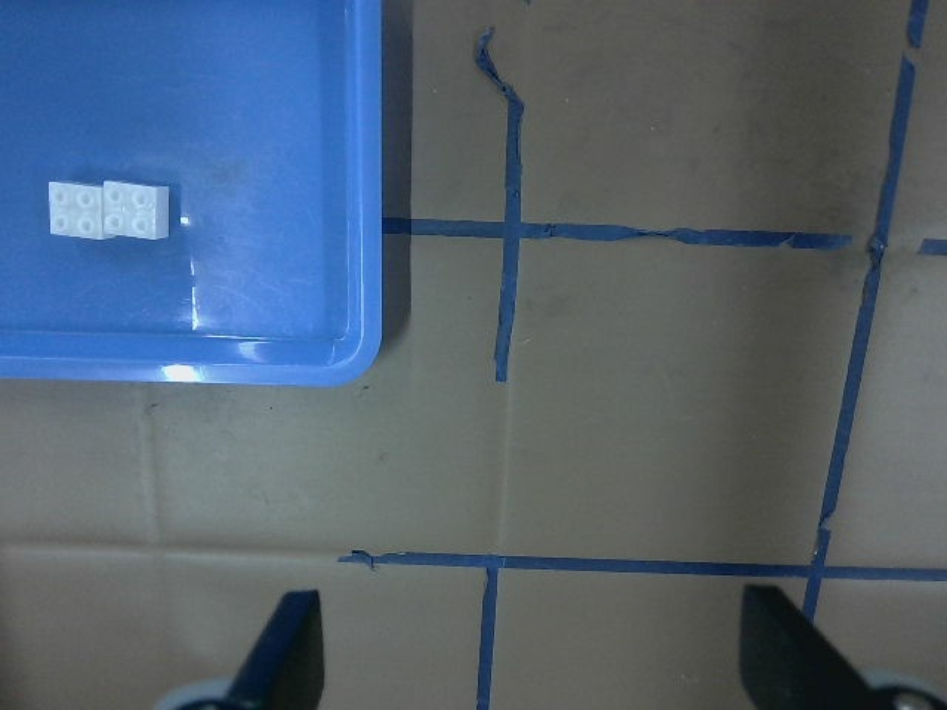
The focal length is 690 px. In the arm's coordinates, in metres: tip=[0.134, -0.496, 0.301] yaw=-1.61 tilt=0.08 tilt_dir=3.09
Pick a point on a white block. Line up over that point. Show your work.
White block: at (136, 207)
Spot straight below the gripper: (495, 352)
Error right in the picture: about -0.216 m
Error up in the picture: about 0.100 m
Picture right, in the arm's axes = (cos(yaw), sin(yaw)) = (cos(-1.61), sin(-1.61)) = (-0.039, -0.999)
Picture up, in the arm's axes = (-sin(yaw), cos(yaw)) = (0.999, -0.039)
Move = error right * picture right + error up * picture up = -0.216 * (-0.039, -0.999) + 0.100 * (0.999, -0.039) = (0.108, 0.212) m
New position = tip + move = (0.134, -0.496) + (0.108, 0.212) = (0.242, -0.284) m
Length of the move = sqrt(0.108^2 + 0.212^2) = 0.238 m
Lined up before moving (within 0.02 m)? 0.238 >= 0.02, so no
